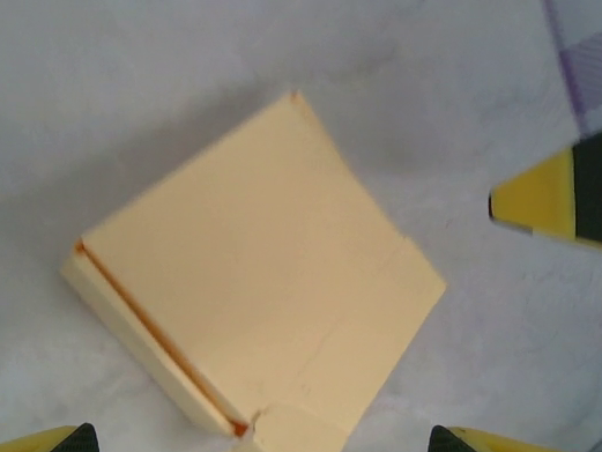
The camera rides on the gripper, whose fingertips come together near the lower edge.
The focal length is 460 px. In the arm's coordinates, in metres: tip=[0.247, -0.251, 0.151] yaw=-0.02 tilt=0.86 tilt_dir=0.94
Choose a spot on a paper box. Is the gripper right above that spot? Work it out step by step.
Paper box: at (257, 280)
Spot straight below the gripper: (94, 411)
Error right in the image ≈ 0.055 m
Error up in the image ≈ 0.058 m
Image right, in the arm's axes = (cos(yaw), sin(yaw)) = (cos(-0.02), sin(-0.02)) = (1.000, -0.020)
Image up, in the arm's axes = (-sin(yaw), cos(yaw)) = (0.020, 1.000)
Move = error right × image right + error up × image up = 0.055 × (1.000, -0.020) + 0.058 × (0.020, 1.000) = (0.056, 0.057) m
New position = tip + move = (0.247, -0.251) + (0.056, 0.057) = (0.303, -0.194) m
Distance to move = √(0.056² + 0.057²) = 0.080 m
Lined up (within 0.02 m)? 0.080 ≥ 0.02, so no
